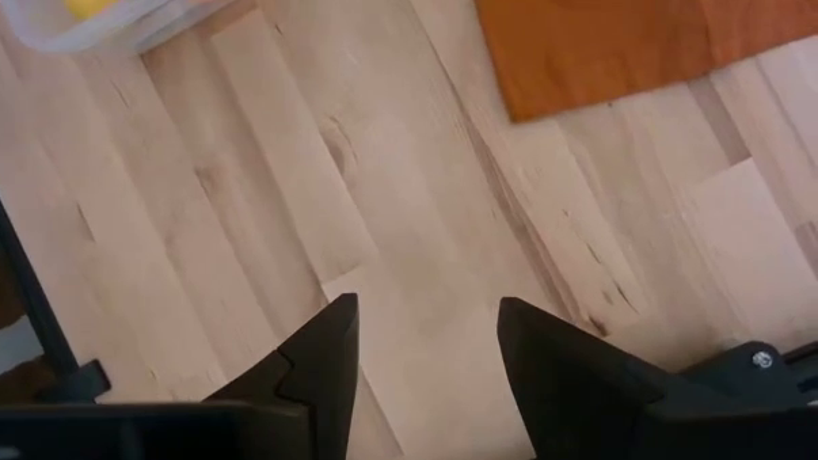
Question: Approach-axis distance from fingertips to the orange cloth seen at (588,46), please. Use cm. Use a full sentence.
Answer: Along where the gripper points, the separation between its tips and the orange cloth is 20.2 centimetres.

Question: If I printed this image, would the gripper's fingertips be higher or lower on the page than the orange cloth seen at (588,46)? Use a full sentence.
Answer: The gripper's fingertips are lower in the image.

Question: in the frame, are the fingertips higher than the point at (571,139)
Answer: No.

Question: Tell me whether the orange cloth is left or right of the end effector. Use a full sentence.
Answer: Relative to my fingers, the orange cloth is on my right.

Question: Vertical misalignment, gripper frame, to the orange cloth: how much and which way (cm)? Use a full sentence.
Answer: In the gripper's frame, the orange cloth sits relative to its pointing line, up or down, at 7.3 centimetres up.

